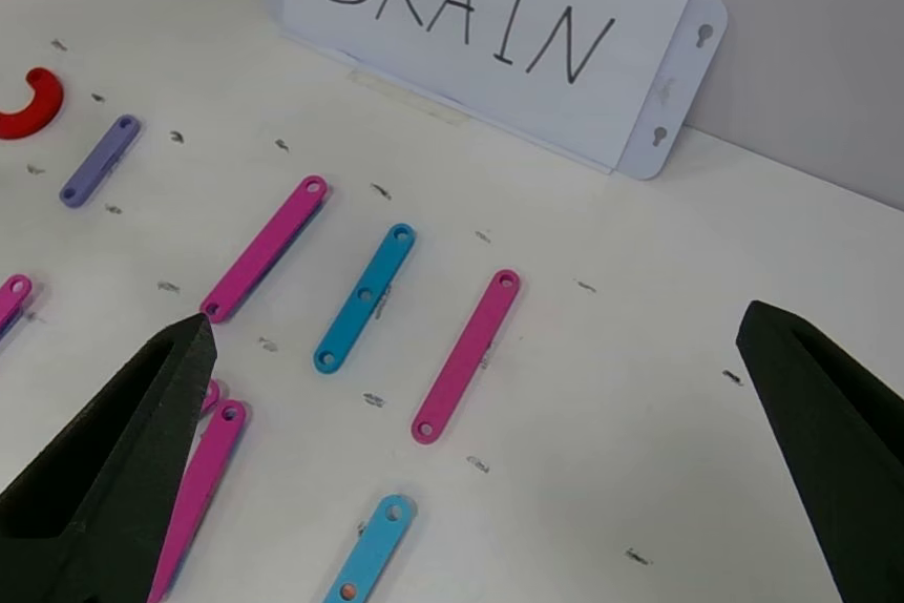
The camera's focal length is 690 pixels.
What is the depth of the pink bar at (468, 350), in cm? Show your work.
Real size ≈ 13.0 cm
Edge pixels: (419, 442), (512, 271)
Apparent size = √((512 - 419)² + (442 - 271)²) = 195 px
Distance = focal length × real size / apparent size = 690 × 13.0 / 195 = 46.0 cm
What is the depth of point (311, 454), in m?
0.424
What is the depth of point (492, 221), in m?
0.476
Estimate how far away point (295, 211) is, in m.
0.480
